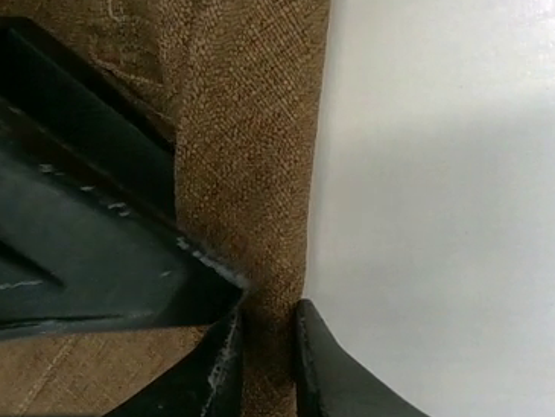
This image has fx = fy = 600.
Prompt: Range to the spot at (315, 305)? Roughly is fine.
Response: 16 cm

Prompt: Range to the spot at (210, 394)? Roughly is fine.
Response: 9 cm

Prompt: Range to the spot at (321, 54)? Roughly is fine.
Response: 14 cm

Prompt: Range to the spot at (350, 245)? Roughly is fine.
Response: 15 cm

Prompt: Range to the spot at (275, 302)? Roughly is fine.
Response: 14 cm

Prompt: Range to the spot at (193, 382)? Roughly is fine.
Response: 9 cm

